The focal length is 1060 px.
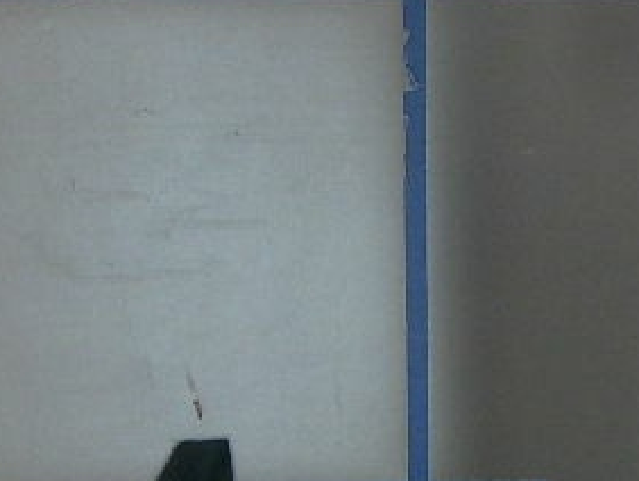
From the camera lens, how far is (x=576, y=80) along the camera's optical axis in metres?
0.449

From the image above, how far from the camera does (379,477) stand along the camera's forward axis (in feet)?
1.667

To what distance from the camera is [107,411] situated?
0.512m

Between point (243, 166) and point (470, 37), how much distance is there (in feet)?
0.374

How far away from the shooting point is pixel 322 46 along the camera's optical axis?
1.498 feet

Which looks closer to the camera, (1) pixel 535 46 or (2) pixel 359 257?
(1) pixel 535 46

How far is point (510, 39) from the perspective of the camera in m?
0.448

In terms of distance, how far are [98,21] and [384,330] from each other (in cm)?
18.3

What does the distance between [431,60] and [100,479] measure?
0.251 meters

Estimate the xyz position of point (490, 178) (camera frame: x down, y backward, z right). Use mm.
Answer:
(-28, -464, 75)

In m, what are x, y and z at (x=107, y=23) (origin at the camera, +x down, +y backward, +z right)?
(-0.092, -0.464, -0.089)

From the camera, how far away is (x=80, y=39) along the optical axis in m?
0.467

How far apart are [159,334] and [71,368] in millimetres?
44

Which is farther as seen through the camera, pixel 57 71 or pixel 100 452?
pixel 100 452

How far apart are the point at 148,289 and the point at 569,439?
206 mm

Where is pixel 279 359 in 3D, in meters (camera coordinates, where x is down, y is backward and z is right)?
(0.054, -0.496, -0.017)

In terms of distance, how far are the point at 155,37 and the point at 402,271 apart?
0.483 ft

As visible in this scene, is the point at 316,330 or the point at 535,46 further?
the point at 316,330

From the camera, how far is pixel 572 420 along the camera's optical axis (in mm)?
490

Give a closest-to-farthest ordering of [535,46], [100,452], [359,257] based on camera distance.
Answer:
[535,46]
[359,257]
[100,452]

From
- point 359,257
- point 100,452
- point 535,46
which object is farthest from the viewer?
point 100,452

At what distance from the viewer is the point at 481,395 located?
492 mm

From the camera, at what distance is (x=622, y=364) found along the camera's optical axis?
0.481m
